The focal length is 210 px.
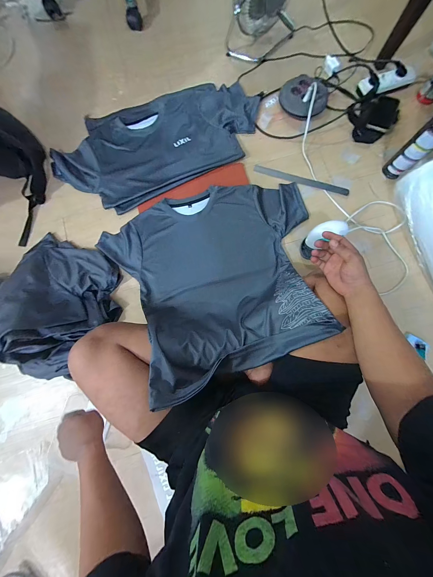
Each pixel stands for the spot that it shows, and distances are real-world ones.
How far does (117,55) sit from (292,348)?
4.083 ft

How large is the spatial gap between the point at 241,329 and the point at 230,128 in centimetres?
69.4

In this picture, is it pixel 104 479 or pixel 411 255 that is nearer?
pixel 104 479

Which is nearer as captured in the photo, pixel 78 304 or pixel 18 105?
pixel 78 304

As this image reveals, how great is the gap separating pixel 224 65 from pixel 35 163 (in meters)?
0.774

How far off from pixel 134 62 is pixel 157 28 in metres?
0.197

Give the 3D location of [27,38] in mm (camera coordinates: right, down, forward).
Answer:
(-767, -1013, 843)

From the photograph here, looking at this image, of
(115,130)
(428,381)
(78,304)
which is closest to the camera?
(428,381)

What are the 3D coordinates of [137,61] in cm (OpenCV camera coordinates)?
(-31.0, -88.6, 81.3)

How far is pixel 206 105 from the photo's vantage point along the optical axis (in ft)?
2.430

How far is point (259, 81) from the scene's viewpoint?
2.601 feet

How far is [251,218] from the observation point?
678 mm

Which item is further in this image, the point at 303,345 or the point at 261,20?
the point at 261,20

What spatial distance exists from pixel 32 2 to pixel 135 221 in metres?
1.105

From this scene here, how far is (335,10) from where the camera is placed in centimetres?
87.3

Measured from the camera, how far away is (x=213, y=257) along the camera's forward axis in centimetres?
68.8

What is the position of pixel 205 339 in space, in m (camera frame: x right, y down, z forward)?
(-0.026, 0.123, 0.504)

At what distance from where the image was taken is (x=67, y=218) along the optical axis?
704 millimetres

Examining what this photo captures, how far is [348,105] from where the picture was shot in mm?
752

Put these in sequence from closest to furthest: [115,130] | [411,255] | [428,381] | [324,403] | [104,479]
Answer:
1. [428,381]
2. [104,479]
3. [324,403]
4. [411,255]
5. [115,130]

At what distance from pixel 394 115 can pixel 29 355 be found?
1315 mm

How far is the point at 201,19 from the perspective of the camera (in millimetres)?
844

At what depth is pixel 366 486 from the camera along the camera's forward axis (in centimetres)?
20.2
